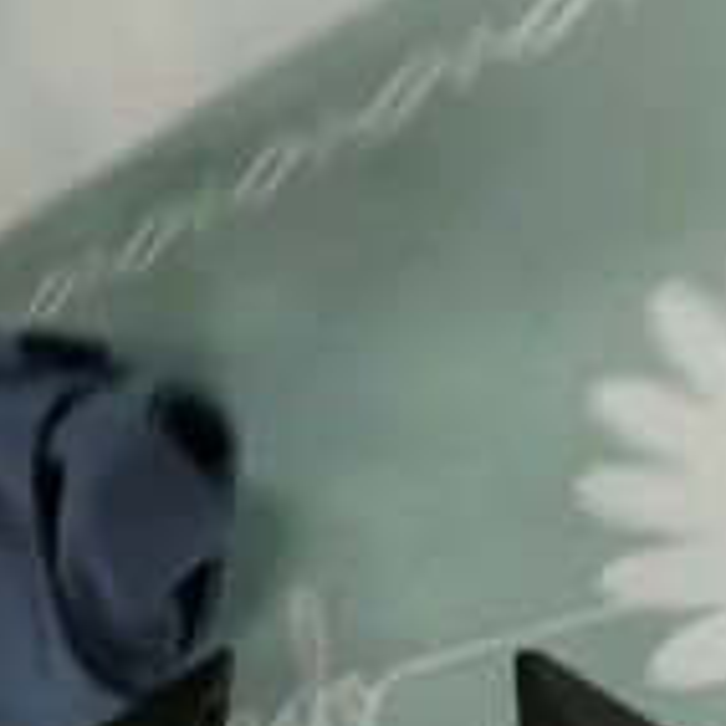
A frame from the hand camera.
Q1. Please tell me the depth of point 181,242 as seen from the camera. In cm, please.
A1. 27.4 cm

Q2. What's the straight distance from point 232,360 over to point 181,242? In cm, please.
A2. 2.9 cm

Q3. Please tell me the depth of point 171,74 as seen from the camera. In cm, please.
A3. 26.6 cm

Q4. Does the gap between the lens and point 232,360 exceed 40 cm? Yes or no?
A4. no

Q5. From the camera's viewpoint, is point 283,570 closer in than point 432,94? Yes or no?
A5. no

